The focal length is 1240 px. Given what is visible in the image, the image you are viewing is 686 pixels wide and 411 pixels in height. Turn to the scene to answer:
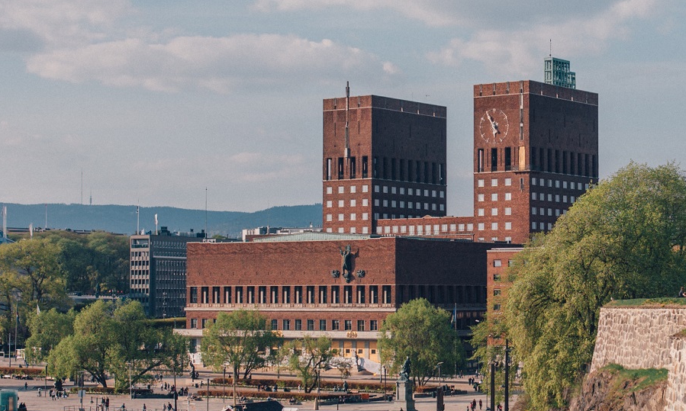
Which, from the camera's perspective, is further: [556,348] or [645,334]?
[556,348]

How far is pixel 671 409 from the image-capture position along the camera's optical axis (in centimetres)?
4199

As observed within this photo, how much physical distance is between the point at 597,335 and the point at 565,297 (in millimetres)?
11572

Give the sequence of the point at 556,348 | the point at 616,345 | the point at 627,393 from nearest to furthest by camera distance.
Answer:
the point at 627,393
the point at 616,345
the point at 556,348

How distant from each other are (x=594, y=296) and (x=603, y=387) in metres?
19.9

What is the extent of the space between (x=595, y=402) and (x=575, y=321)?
767 inches

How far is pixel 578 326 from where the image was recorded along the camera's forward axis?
7696cm

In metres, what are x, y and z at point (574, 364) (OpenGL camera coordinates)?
(14.24, -9.83, -75.95)

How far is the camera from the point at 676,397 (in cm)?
4139

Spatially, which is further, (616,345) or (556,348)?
(556,348)

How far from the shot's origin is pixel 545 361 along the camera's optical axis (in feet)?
252

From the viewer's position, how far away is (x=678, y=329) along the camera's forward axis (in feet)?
167

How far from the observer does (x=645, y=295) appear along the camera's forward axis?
77.1 m

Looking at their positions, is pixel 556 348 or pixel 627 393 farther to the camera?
pixel 556 348

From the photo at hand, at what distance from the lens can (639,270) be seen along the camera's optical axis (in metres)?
79.3

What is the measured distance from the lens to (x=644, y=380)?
50.5 meters

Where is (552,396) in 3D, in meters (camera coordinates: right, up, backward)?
(13.55, -12.37, -79.64)

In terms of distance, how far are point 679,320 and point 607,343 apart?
1266cm

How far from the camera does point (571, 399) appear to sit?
75818mm

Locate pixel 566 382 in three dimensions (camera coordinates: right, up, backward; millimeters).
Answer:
(13718, -10863, -75642)

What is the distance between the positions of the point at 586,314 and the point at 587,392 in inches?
641

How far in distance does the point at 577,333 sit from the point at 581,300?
2063 mm

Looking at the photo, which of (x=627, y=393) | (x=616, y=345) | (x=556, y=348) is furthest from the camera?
(x=556, y=348)
